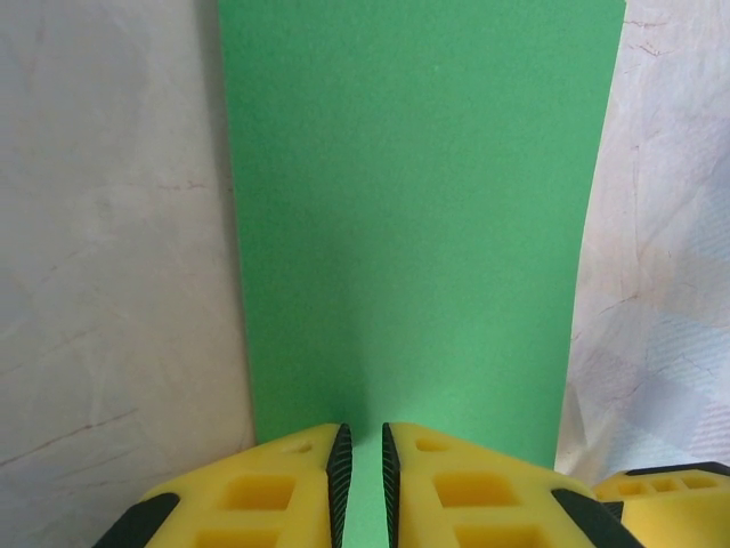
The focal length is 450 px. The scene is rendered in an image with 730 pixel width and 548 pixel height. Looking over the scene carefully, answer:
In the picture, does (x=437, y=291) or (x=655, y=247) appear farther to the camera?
(x=655, y=247)

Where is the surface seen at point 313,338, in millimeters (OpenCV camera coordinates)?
(-8, 11, 81)

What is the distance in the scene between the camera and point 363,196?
0.08 m

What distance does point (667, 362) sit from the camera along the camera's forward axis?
0.20m

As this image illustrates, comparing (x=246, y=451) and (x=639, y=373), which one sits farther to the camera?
(x=639, y=373)

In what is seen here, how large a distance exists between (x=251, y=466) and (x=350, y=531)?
4.6 centimetres

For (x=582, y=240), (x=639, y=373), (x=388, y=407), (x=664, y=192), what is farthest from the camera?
(x=639, y=373)

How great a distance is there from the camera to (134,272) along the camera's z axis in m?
0.06

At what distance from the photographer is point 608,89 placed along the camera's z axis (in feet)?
0.36

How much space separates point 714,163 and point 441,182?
0.457ft

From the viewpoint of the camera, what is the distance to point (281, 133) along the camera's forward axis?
6.6 cm

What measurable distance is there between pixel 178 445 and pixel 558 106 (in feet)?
0.34

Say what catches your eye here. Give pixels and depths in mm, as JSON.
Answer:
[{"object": "sheet", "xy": [416, 206], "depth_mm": 85}]

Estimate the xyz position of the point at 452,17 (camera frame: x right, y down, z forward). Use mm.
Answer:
(16, -45, 77)

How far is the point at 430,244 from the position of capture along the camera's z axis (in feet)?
0.30

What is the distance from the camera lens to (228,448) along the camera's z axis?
0.08 m

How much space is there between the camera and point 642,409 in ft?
0.67

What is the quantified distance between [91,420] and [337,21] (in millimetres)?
67
